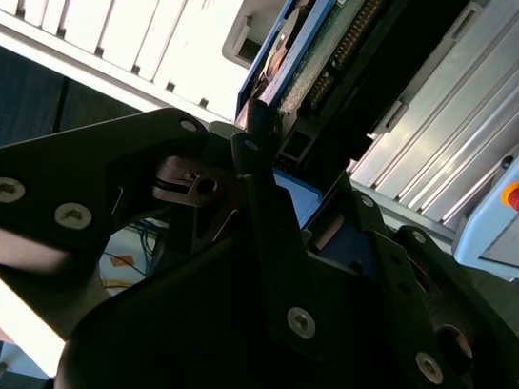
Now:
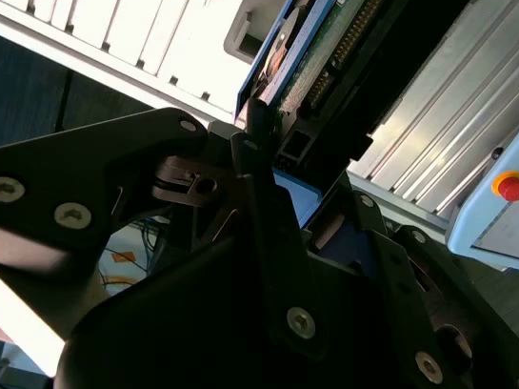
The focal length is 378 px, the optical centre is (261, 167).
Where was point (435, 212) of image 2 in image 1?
[441, 221]
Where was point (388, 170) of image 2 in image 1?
[393, 178]
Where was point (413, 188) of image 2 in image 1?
[419, 197]
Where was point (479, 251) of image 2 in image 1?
[487, 262]
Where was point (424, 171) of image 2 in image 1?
[430, 179]
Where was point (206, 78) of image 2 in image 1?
[204, 85]
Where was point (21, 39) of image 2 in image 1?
[11, 44]
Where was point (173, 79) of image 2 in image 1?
[170, 85]
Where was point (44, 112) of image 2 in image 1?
[41, 114]
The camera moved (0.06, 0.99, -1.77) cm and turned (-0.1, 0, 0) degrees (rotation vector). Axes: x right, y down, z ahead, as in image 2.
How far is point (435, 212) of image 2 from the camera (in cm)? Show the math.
Match in image 1: (441, 221)
Lens distortion: small
Corrected for the turn = (441, 221) rotated by (0.1, 0, 0) degrees = (441, 220)
Parallax in y = 220 - 212 = 8 px, too small to triangulate
Depth ≈ 53.5 cm
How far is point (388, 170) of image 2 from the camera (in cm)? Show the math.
Match in image 1: (393, 178)
Lens distortion: small
Corrected for the turn = (393, 178) rotated by (0.1, 0, 0) degrees = (393, 177)
Parallax in y = 177 - 170 = 7 px, too small to triangulate
Depth ≈ 49.5 cm
